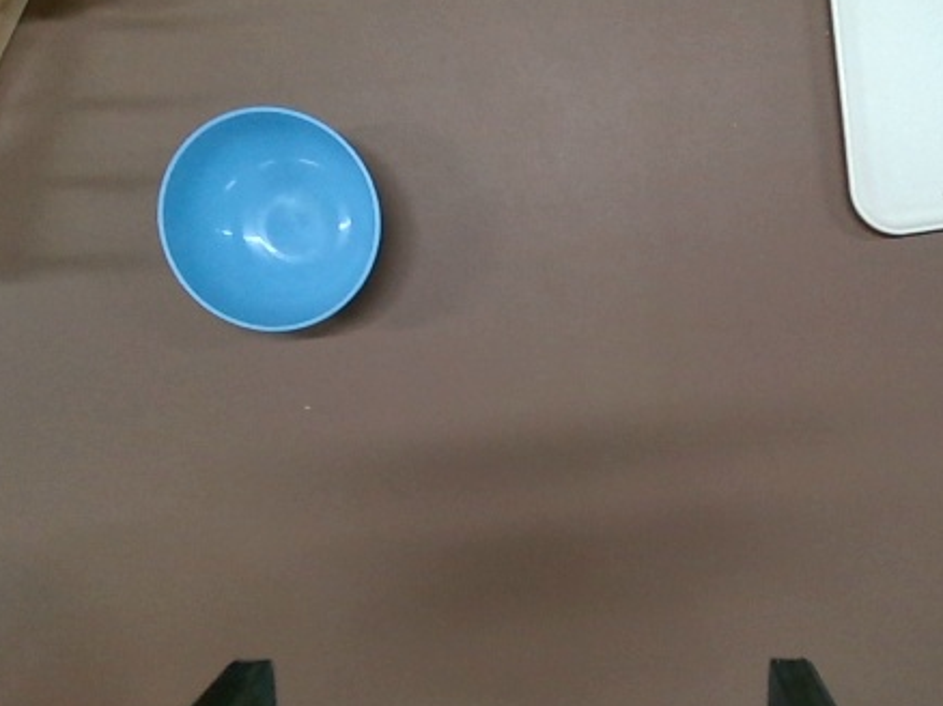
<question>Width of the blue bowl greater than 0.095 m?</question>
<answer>yes</answer>
